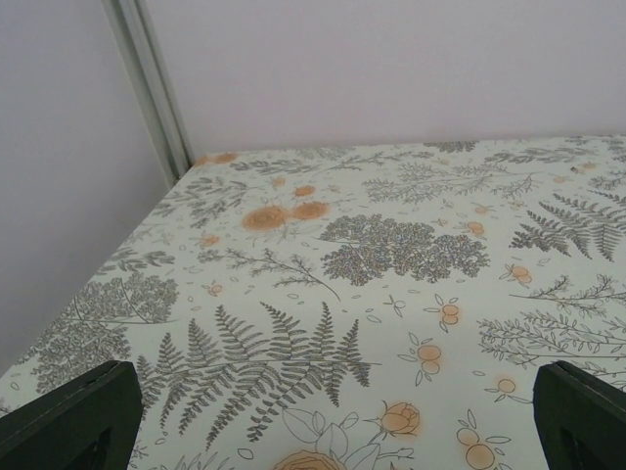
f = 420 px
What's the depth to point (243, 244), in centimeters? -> ~35.2 cm.
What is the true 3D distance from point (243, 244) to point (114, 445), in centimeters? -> ~26.8 cm.
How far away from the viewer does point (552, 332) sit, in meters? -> ~0.235 m.
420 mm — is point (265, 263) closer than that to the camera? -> Yes.
